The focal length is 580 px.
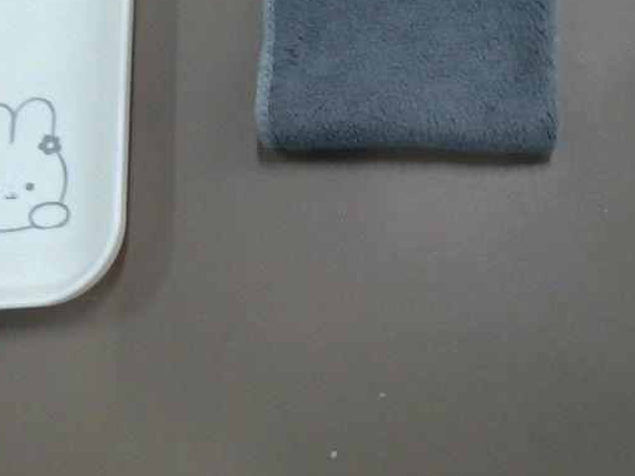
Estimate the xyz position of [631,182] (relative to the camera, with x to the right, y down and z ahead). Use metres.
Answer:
(0.126, -0.023, 0.228)

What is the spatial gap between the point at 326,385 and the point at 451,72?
0.137 metres

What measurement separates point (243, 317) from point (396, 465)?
0.083 metres

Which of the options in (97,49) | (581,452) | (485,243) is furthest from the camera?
(97,49)

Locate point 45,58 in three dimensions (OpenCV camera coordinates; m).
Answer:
(-0.128, -0.085, 0.284)

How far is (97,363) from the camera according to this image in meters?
0.241

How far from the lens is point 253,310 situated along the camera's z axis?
23.7 centimetres

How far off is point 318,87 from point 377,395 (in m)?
0.127

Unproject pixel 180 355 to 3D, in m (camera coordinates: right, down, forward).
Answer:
(-0.055, 0.048, 0.237)

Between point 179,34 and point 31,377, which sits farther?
point 179,34

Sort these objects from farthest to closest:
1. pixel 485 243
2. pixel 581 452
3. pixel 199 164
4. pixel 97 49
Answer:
1. pixel 97 49
2. pixel 199 164
3. pixel 485 243
4. pixel 581 452

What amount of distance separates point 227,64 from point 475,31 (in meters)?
0.111

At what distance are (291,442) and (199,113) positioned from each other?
0.148 m

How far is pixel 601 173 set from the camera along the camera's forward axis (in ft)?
0.756

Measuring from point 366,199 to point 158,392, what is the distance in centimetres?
11.5

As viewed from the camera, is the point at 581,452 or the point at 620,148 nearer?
the point at 581,452

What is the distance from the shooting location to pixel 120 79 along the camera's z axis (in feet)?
0.870

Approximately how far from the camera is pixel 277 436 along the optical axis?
0.222 metres

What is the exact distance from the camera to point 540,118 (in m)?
0.226

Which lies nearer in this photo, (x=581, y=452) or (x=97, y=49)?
(x=581, y=452)

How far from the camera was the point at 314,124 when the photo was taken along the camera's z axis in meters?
0.238

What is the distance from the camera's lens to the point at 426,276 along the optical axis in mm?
230

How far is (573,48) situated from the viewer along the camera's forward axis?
24.6cm
